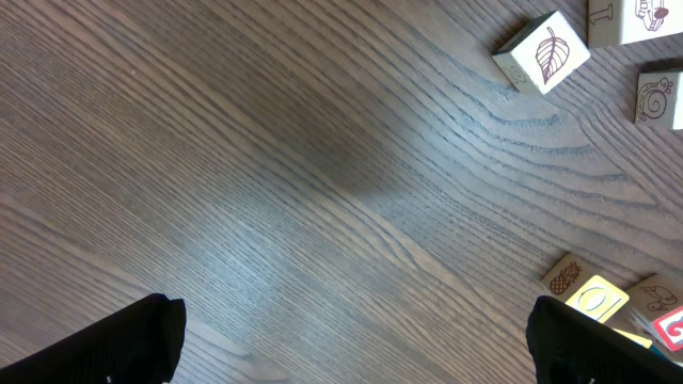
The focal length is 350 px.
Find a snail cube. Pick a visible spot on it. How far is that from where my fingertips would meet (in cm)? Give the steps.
Where the fingertips would meet: at (339, 316), depth ≈ 9.5 cm
Snail cube: at (660, 90), depth ≈ 18.9 cm
Forward = object depth - fingertip depth = 18.9 - 9.5 = 9.4 cm
Right of the fingertips ≈ 17.6 cm
Down from the fingertips ≈ -9.1 cm
Distance = √(forward² + right² + down²) = √(9.4² + 17.6² + (-9.1)²) = 21.9 cm
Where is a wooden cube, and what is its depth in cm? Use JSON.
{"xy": [544, 52], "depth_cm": 17.7}
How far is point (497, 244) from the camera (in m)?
0.243
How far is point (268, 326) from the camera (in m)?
0.276
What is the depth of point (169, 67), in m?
0.221
